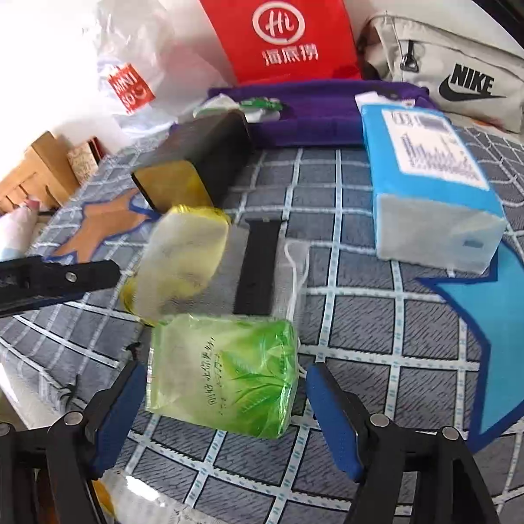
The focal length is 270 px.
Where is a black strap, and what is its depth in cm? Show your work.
Position in the image: (258, 268)
Endpoints: (242, 264), (275, 269)
Size in pixels = √((275 - 242)² + (269 - 264)²) = 33 px
Real size ≈ 2.2 cm
Distance from the camera = focal length × real size / size in pixels = 270 × 2.2 / 33 = 18.0 cm
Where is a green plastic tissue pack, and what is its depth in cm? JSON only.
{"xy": [225, 372], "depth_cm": 11.2}
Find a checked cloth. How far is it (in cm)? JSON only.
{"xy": [351, 303], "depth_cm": 14.5}
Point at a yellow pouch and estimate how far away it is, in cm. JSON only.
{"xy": [182, 260], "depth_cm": 17.2}
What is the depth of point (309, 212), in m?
0.200
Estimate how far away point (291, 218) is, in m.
0.202
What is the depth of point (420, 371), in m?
0.110
